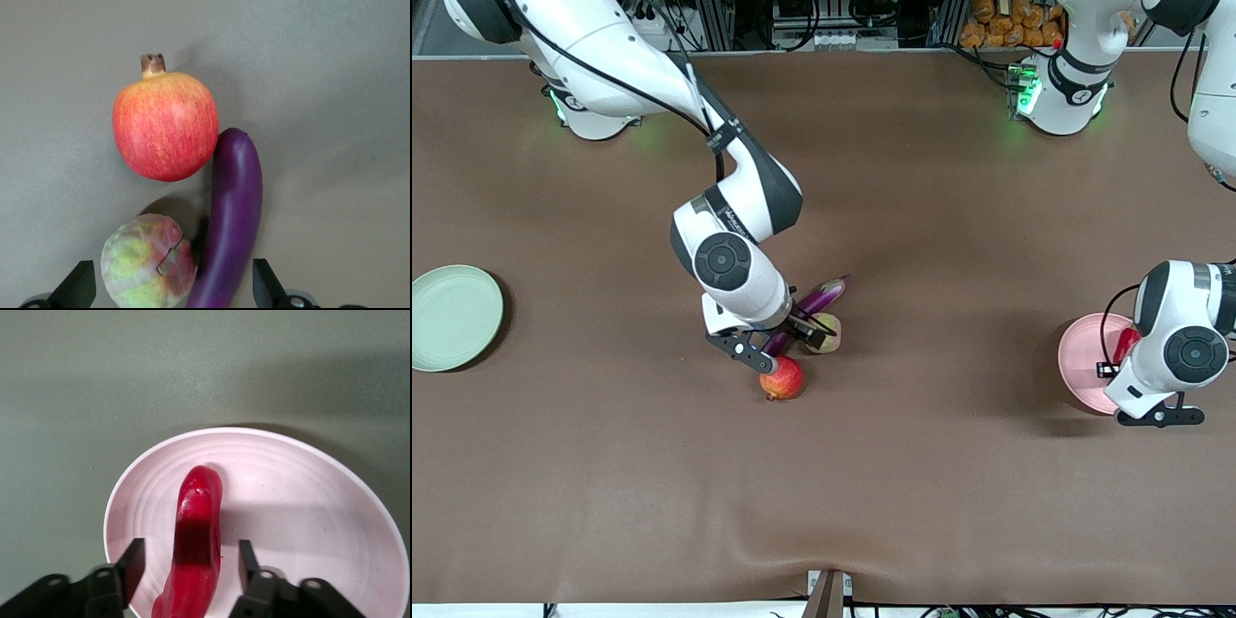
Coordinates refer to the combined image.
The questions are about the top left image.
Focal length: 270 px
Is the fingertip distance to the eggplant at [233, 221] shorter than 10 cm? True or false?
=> true
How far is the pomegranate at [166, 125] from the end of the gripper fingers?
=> Close to 85 mm.
